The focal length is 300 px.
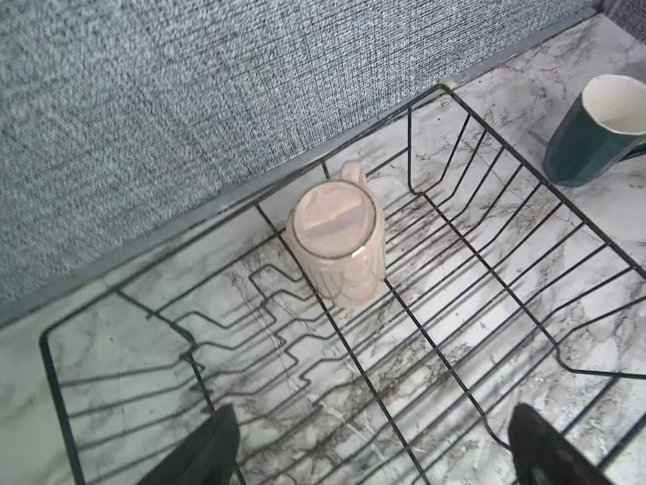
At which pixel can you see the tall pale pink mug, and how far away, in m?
(337, 241), 0.234 m

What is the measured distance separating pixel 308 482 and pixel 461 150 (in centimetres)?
42.5

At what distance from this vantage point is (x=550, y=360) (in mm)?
293

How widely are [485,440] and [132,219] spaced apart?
496 millimetres

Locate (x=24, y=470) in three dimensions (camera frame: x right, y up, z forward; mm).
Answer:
(-307, -223, 357)

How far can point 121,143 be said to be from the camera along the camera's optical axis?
1.242ft

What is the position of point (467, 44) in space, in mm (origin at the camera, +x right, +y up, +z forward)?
(235, 300, 459)

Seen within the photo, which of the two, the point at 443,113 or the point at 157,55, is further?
the point at 443,113

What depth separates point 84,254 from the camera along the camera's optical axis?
0.446m

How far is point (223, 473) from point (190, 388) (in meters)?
0.304

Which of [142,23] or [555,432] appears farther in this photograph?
[142,23]

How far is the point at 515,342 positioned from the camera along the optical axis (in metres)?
0.306

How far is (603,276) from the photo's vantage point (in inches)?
12.40

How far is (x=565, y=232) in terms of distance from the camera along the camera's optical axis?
34.2 cm

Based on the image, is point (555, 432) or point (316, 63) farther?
point (316, 63)

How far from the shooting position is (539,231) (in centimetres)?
34.7

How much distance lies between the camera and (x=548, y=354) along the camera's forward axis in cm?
28.9

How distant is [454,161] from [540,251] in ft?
0.525
